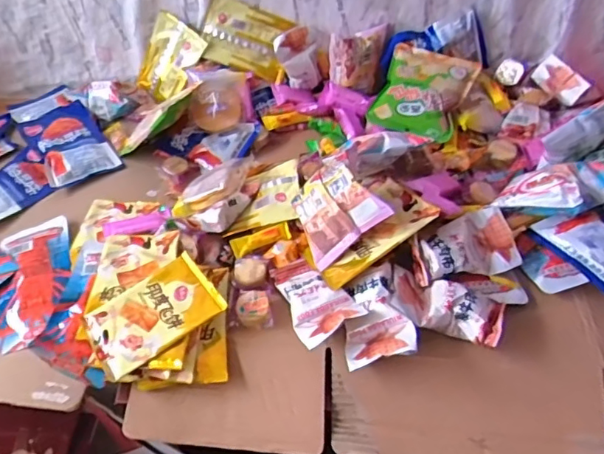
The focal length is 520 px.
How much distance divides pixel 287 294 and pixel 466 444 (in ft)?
0.79

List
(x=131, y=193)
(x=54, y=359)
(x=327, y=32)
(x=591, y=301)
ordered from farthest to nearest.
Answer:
(x=327, y=32) > (x=131, y=193) > (x=591, y=301) > (x=54, y=359)

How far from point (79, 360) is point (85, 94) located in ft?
1.63

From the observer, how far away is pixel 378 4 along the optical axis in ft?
2.76

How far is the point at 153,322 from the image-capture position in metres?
0.59

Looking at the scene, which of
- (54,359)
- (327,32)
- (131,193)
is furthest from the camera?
(327,32)

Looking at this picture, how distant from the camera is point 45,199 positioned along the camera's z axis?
767 mm

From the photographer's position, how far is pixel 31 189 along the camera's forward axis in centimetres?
77.1

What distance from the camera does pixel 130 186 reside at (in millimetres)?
792

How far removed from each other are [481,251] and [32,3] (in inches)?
32.20

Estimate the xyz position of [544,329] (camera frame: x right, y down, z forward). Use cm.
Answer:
(26.4, 11.3, 60.9)

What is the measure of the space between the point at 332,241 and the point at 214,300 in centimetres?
15.5

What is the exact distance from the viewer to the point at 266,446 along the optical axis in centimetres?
55.0

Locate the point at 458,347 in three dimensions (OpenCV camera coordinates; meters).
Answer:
(0.169, 0.132, 0.598)

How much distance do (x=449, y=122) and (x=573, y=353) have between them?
367 millimetres

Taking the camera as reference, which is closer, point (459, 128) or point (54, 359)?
point (54, 359)

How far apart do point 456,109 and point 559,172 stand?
0.676 ft

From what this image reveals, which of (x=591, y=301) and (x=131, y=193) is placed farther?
(x=131, y=193)

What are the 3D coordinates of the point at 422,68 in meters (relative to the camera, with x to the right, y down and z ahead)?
(0.179, -0.239, 0.820)

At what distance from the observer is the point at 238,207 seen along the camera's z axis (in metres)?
0.71

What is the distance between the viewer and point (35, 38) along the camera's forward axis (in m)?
0.91

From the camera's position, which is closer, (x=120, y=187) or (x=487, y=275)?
(x=487, y=275)

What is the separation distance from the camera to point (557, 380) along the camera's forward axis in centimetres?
57.6
